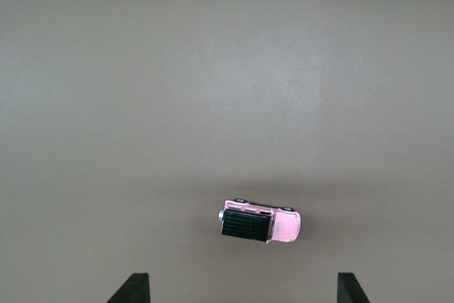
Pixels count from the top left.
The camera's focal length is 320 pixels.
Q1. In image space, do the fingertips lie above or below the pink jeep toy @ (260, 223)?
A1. below

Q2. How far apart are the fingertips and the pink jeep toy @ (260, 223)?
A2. 12.8 in

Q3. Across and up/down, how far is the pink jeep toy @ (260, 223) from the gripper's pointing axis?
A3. right 0.2 in and down 2.6 in

